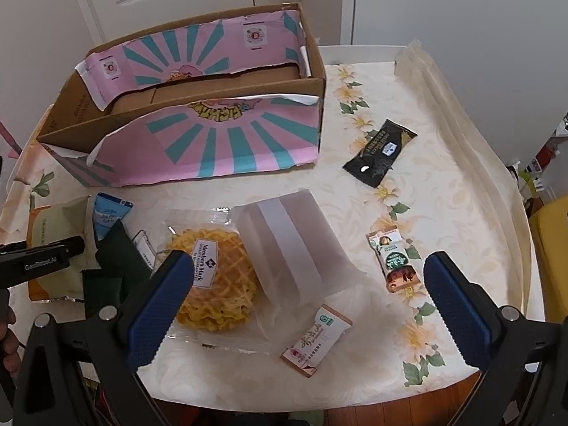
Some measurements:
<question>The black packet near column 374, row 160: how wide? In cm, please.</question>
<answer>3.4 cm.</answer>
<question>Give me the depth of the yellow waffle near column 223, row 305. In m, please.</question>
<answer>0.176 m.</answer>
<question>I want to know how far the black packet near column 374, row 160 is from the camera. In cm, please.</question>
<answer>27.3 cm.</answer>
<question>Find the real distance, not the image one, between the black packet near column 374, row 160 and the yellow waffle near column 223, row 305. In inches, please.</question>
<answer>7.7 in.</answer>
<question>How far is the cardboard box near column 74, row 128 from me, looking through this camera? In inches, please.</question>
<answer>7.3 in.</answer>
